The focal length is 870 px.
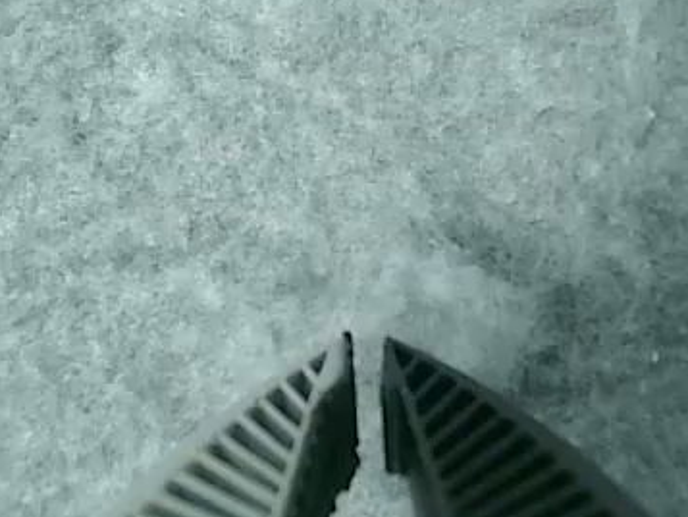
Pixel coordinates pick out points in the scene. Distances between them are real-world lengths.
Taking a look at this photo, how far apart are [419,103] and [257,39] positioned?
0.04 meters

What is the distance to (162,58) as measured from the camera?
0.18 meters

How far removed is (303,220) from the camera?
0.17 m

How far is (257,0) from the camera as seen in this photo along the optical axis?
0.18m

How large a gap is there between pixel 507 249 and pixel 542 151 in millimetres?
19

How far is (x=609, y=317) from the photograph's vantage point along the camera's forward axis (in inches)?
5.71

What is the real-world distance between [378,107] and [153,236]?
2.05 inches

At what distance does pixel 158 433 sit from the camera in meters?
0.17

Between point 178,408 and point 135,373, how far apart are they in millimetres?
12

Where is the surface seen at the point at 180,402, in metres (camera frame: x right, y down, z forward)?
(-0.031, 0.027, 0.171)

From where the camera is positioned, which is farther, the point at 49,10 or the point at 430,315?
the point at 49,10

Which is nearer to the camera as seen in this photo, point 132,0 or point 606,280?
point 606,280

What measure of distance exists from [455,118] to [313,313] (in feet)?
0.15

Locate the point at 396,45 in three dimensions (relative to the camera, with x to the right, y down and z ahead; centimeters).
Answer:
(1.0, -4.1, 16.5)

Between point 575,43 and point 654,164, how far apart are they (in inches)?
1.06

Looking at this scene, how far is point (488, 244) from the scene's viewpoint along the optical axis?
0.506 ft

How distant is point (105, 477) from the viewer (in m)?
0.17

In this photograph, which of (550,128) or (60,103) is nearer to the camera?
(550,128)

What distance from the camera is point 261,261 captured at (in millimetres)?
169

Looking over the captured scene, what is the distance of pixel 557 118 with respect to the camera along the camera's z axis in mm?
153

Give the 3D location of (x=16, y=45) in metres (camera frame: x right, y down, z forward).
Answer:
(-0.069, -0.045, 0.193)
